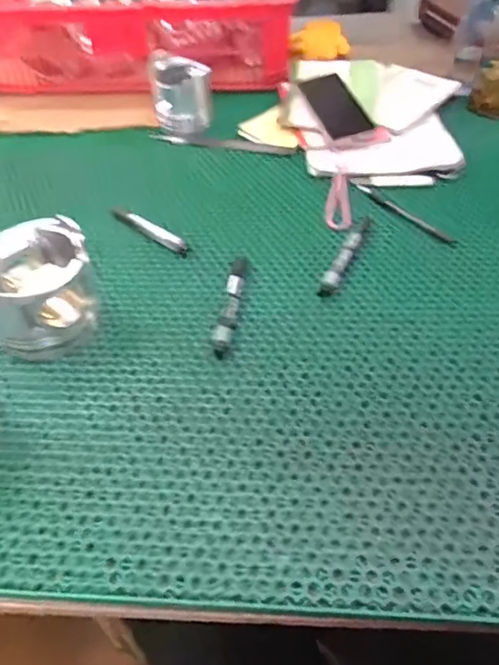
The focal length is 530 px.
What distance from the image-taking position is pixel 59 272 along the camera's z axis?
1.607 feet

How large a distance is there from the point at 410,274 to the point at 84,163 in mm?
487

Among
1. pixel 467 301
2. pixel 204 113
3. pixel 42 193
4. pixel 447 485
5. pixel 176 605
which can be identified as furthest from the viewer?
pixel 204 113

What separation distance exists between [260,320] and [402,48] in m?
0.93

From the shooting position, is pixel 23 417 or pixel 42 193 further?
pixel 42 193

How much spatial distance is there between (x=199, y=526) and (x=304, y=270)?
1.069 ft

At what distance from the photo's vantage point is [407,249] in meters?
0.64

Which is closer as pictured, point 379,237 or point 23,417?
point 23,417

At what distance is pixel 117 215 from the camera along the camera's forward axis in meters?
0.69

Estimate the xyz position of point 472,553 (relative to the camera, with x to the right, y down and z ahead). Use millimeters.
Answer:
(163, 162, 399)

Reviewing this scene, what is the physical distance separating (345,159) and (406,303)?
11.16 inches

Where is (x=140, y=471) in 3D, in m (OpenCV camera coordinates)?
(-0.092, 0.116, 0.445)

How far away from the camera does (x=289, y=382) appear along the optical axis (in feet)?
1.66

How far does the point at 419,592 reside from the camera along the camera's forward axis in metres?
0.38

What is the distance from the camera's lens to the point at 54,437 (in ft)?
1.52

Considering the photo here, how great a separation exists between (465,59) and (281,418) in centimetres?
70.7

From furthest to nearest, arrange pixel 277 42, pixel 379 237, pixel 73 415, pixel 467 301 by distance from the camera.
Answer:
pixel 277 42
pixel 379 237
pixel 467 301
pixel 73 415

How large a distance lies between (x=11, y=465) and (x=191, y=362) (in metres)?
0.18

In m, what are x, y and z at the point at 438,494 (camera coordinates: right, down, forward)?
(0.151, 0.129, 0.432)

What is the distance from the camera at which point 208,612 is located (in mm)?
374

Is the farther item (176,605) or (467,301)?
(467,301)

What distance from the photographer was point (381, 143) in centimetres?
77.9

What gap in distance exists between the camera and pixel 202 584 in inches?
15.20
